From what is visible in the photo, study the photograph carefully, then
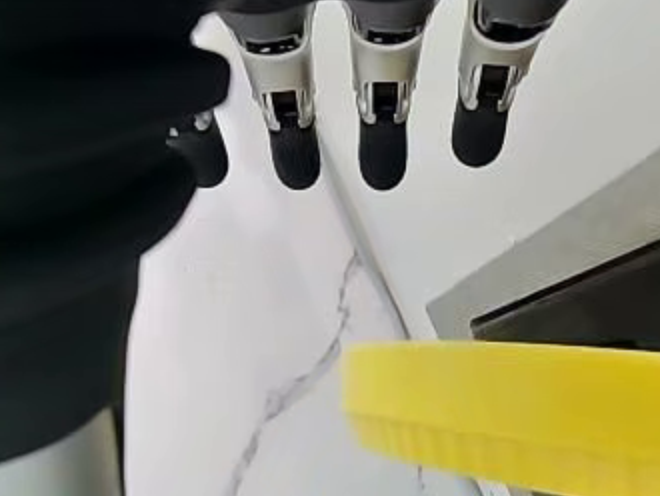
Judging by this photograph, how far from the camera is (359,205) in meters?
0.509

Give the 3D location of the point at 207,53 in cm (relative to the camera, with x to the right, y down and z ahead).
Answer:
(-1.3, -2.1, 6.8)

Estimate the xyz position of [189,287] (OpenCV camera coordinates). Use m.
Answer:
(-0.110, 0.030, 0.499)

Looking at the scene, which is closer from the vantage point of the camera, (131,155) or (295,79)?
(131,155)

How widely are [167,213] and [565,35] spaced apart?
0.877 feet

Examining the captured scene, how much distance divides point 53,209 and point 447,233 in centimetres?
46.4

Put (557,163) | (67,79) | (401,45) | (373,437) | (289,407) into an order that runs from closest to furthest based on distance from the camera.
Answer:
(67,79) → (401,45) → (373,437) → (557,163) → (289,407)

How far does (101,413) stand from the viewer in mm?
72

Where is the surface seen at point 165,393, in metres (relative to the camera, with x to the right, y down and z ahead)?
(-0.126, 0.111, 0.491)

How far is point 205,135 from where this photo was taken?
0.148 meters

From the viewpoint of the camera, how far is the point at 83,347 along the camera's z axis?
0.066 meters

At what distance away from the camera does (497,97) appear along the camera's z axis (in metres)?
0.148

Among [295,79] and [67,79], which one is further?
[295,79]

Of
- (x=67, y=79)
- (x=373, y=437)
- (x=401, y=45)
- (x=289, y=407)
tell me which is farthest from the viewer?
(x=289, y=407)

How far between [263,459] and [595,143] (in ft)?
1.113

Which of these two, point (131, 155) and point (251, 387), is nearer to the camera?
point (131, 155)

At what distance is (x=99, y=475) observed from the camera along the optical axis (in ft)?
0.243

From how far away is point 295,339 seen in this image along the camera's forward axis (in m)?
0.499

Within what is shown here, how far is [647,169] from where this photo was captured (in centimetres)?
25.7

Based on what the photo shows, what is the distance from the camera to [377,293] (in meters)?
0.504
